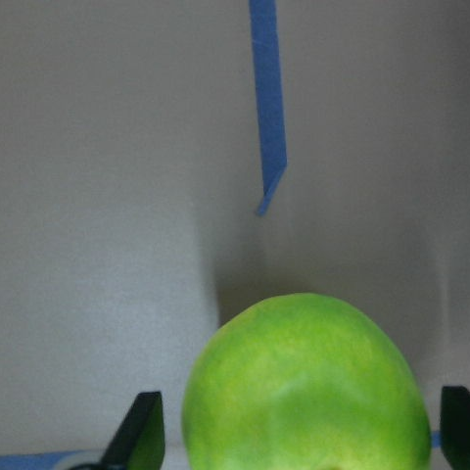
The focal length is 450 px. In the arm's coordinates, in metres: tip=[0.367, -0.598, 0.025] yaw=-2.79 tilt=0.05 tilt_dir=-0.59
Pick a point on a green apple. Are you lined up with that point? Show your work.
Green apple: pixel (299, 386)
Going straight down, the gripper lands at: (299, 400)
Offset right in the picture ≈ -0.001 m
Offset up in the picture ≈ 0.015 m
Picture right, in the arm's axes = (cos(yaw), sin(yaw)) = (cos(-2.79), sin(-2.79)) = (-0.939, -0.344)
Picture up, in the arm's axes = (-sin(yaw), cos(yaw)) = (0.344, -0.939)
Move = offset right · picture right + offset up · picture up = -0.001 · (-0.939, -0.344) + 0.015 · (0.344, -0.939) = (0.006, -0.014) m
New position = tip + move = (0.367, -0.598) + (0.006, -0.014) = (0.373, -0.612) m
Length of the move = √(0.006² + (-0.014)²) = 0.015 m
Lined up (within 0.02 m)? 0.015 < 0.02, so yes
